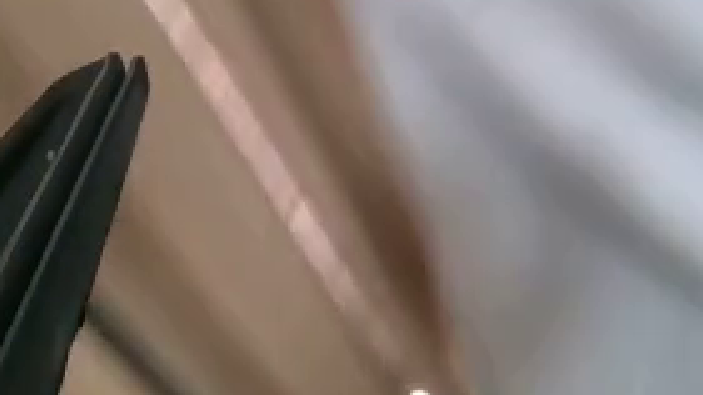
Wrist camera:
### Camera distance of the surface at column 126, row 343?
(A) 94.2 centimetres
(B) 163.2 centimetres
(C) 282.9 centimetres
A

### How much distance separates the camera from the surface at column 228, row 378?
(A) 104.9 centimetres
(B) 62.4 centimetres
A

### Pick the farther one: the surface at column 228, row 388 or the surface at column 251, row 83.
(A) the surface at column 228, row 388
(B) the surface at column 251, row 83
A

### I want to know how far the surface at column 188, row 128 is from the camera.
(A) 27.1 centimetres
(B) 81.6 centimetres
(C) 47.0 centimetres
B

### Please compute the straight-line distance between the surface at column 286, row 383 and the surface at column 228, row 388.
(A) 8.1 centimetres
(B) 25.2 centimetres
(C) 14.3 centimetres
A

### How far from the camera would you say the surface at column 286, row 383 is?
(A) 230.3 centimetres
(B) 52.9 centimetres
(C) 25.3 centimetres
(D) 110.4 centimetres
D

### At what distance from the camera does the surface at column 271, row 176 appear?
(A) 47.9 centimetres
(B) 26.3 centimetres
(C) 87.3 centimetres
C

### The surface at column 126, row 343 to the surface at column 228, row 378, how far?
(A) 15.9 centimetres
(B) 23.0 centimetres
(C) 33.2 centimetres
A

